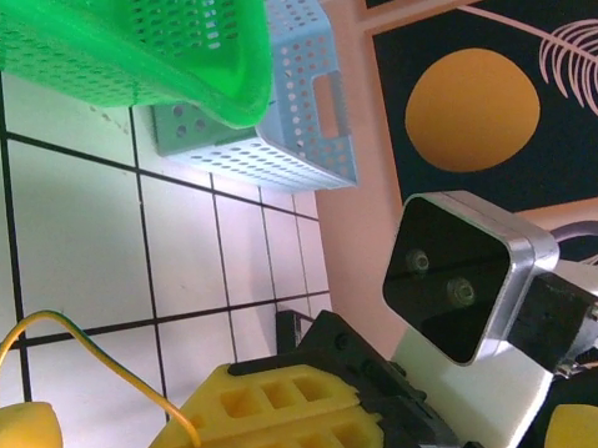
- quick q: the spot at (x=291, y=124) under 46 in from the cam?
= Yes
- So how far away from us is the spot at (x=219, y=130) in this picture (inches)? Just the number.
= 13.0
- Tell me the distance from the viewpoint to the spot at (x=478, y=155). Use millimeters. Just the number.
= 701
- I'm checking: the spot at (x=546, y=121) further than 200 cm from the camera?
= No
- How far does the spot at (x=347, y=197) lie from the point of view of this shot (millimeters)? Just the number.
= 754
